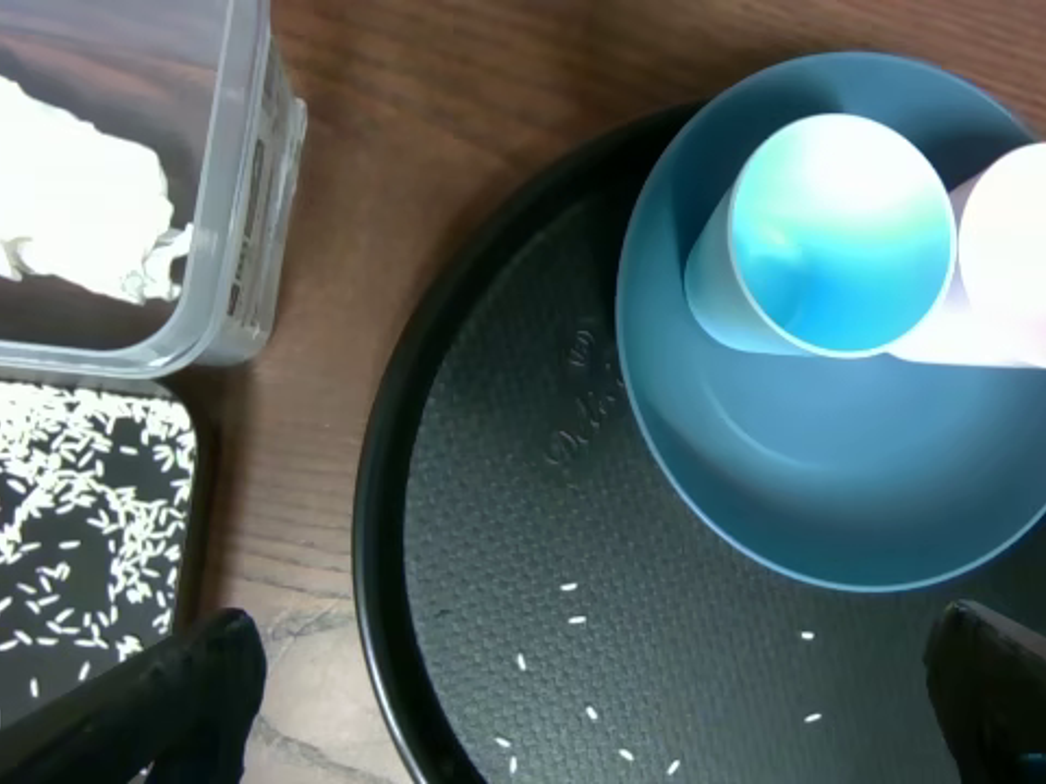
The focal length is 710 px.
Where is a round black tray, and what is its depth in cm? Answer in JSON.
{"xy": [517, 501], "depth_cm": 28.2}
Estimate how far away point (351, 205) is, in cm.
27.9
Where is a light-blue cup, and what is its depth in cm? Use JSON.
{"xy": [822, 258], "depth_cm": 26.9}
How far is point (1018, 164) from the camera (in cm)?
23.1
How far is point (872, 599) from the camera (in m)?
0.31
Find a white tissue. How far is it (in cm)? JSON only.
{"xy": [66, 207], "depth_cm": 23.4}
